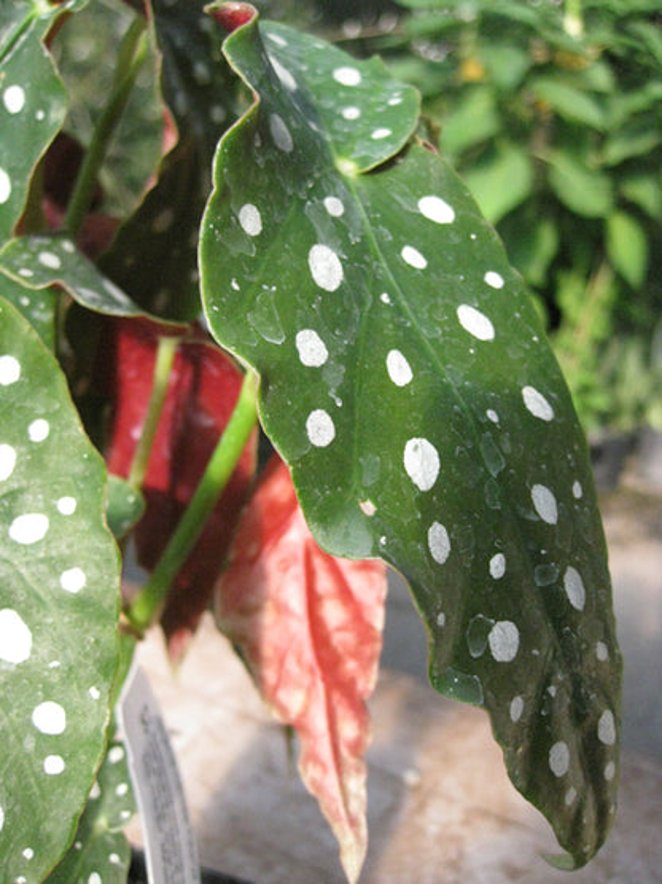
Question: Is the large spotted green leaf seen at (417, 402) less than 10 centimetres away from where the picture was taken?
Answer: no

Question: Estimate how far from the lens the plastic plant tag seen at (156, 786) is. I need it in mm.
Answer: approximately 273 millimetres

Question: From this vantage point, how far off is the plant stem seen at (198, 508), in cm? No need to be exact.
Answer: approximately 28 centimetres

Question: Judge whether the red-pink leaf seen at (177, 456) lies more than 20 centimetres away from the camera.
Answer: yes

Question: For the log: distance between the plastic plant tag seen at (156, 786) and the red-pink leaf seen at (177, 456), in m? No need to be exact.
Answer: approximately 0.08 metres

